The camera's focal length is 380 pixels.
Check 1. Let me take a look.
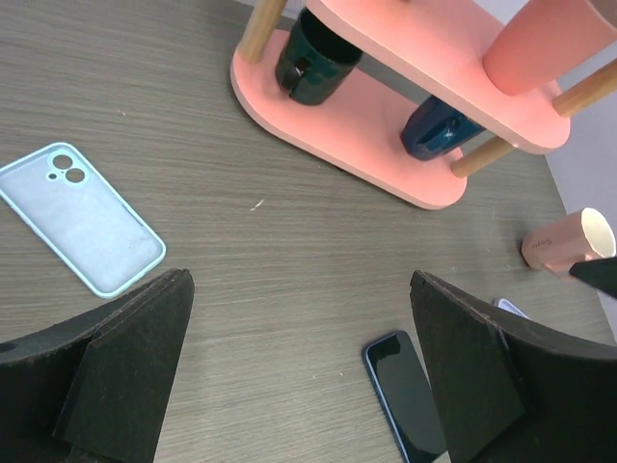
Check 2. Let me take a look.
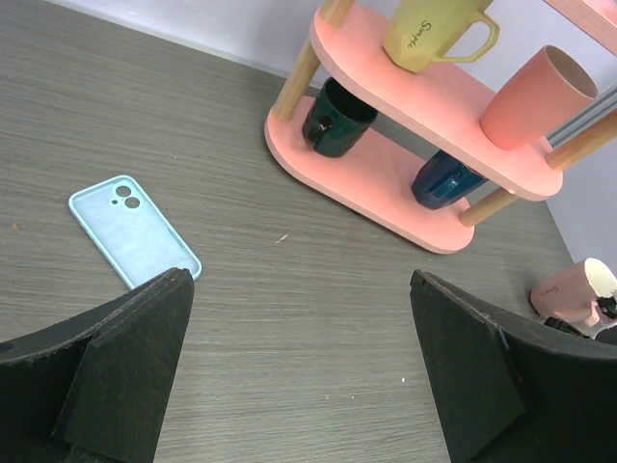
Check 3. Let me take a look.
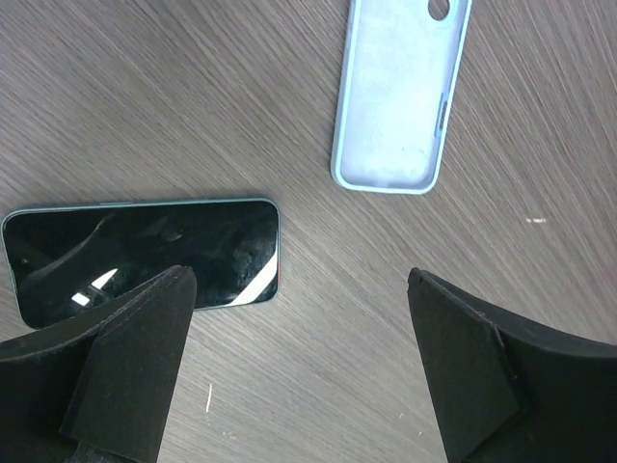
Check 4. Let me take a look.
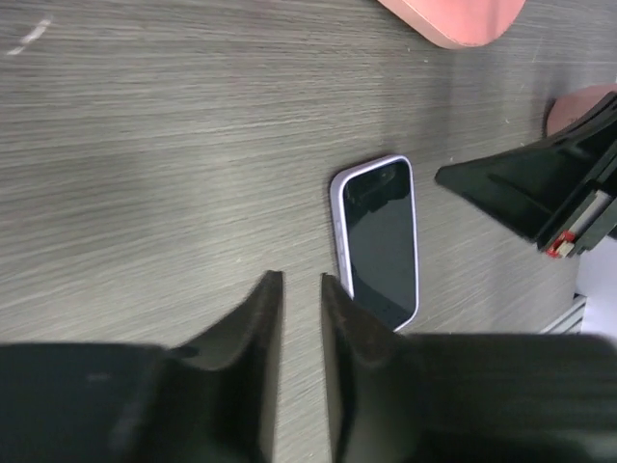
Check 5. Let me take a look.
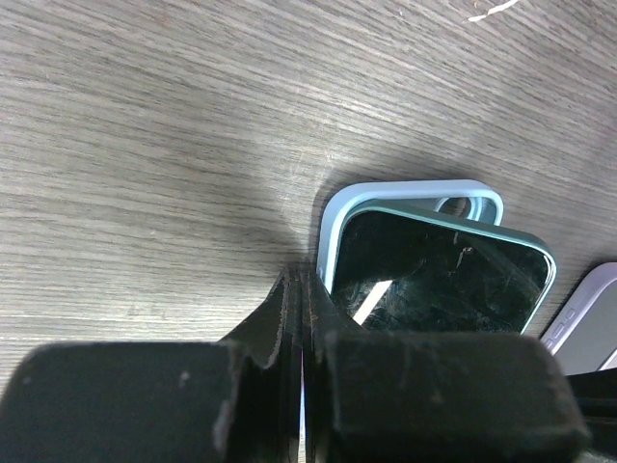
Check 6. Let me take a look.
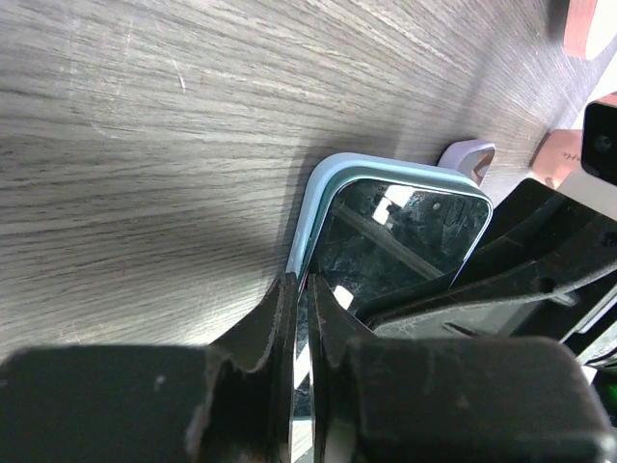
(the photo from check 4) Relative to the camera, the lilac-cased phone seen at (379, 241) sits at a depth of 0.291 m.
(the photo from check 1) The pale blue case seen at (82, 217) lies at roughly 0.351 m from the camera.
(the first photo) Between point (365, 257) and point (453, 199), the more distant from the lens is point (453, 199).
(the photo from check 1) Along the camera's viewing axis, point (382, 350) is 0.444 m out.
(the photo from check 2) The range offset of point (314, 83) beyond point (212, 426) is 0.322 m.
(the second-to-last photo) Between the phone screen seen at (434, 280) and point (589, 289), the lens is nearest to the phone screen seen at (434, 280).
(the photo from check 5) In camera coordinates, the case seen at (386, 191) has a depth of 0.136 m.
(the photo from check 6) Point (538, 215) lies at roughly 0.188 m from the camera.
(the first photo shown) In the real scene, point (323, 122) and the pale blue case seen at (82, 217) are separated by 0.305 m, point to point.
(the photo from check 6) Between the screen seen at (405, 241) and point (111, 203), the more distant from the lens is the screen seen at (405, 241).
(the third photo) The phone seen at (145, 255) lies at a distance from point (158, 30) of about 0.121 m.
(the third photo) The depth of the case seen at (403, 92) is 0.242 m.
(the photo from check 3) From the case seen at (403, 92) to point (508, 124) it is 0.094 m.
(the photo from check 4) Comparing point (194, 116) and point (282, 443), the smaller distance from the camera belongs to point (194, 116).
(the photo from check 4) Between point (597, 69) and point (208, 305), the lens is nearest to point (208, 305).
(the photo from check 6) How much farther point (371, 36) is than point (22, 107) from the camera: 0.062 m.
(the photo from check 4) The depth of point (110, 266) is 0.193 m.
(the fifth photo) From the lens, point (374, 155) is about 0.136 m away.
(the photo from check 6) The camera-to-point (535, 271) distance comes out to 0.166 m.
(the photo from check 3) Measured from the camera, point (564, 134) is 0.295 m away.
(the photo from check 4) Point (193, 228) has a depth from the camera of 0.214 m.
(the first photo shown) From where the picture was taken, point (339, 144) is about 0.501 m away.
